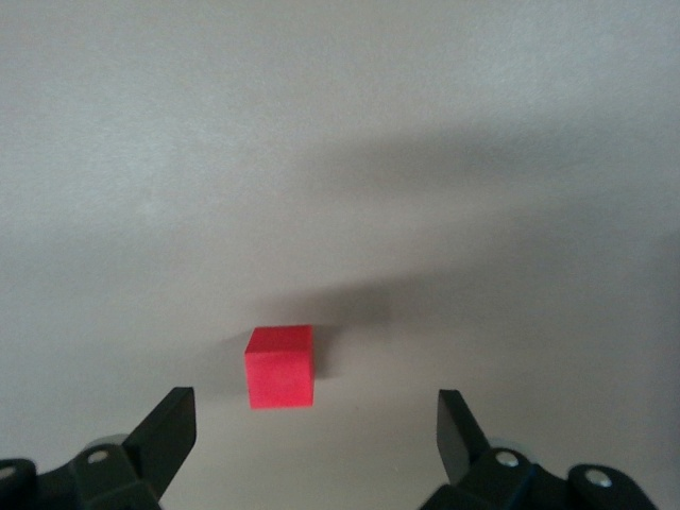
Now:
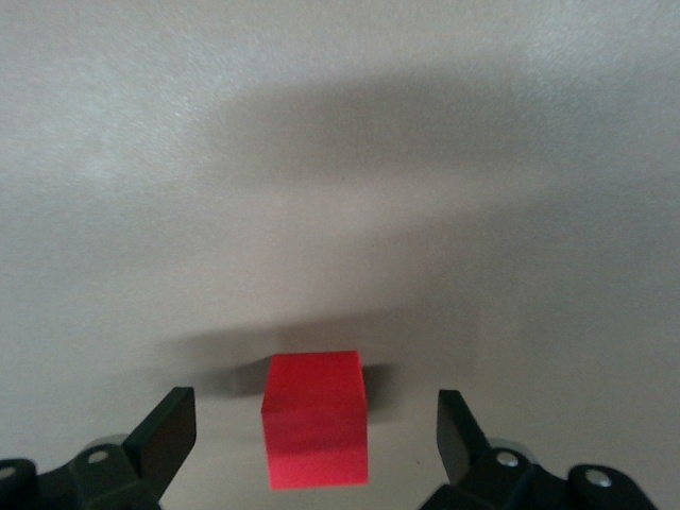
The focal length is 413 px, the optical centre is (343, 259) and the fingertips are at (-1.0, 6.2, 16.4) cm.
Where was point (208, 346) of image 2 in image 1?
[202, 327]
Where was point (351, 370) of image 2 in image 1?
[306, 333]
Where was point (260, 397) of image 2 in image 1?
[244, 348]
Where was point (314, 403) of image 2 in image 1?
[280, 348]
